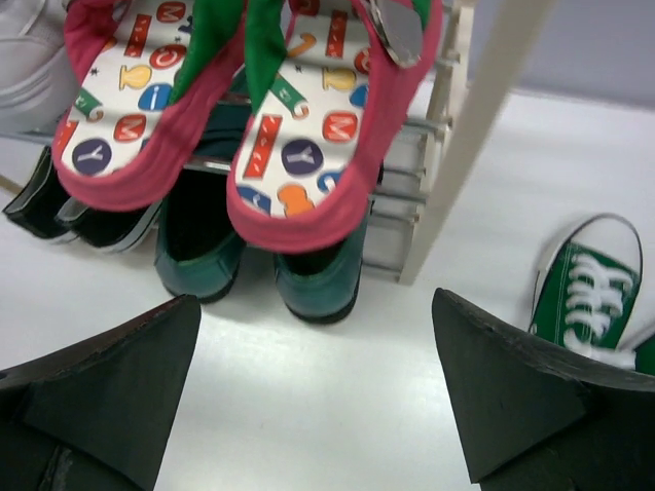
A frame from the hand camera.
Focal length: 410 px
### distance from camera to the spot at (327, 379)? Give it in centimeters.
40.8

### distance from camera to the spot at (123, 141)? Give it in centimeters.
24.6

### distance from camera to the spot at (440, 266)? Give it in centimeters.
44.0

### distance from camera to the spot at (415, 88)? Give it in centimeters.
25.2

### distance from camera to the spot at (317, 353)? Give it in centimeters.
41.7

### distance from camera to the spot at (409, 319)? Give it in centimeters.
42.3

